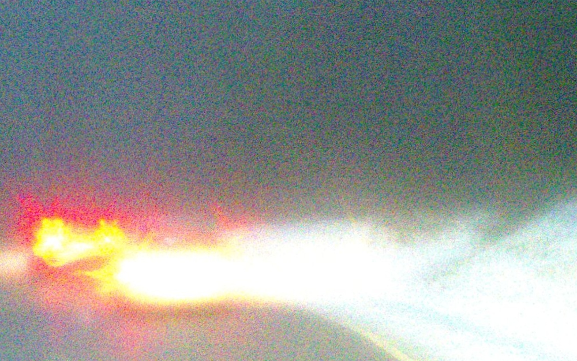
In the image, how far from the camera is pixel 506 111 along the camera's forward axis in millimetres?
36563

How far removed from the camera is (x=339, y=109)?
5336 centimetres

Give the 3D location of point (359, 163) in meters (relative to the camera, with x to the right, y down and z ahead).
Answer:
(1.76, -0.42, 48.62)

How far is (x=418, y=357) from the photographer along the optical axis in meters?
19.6

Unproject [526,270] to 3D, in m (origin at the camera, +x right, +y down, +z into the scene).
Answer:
(3.50, 1.31, 29.02)

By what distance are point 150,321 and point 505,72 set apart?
1219 cm

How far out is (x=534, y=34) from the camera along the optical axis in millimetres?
35766

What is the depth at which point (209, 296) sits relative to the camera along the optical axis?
89.4 feet

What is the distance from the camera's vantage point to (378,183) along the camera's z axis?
47.7 meters

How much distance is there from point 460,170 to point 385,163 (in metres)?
3.02

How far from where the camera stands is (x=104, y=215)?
4487cm

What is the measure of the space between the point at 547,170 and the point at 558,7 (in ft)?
9.91

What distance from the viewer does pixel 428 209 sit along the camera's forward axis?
4512 cm

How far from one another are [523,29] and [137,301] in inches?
485

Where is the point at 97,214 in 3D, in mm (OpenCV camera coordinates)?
(-4334, 765, 45112)

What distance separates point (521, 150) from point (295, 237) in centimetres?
1158

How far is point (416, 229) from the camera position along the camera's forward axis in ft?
148

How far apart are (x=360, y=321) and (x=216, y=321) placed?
2.80 metres
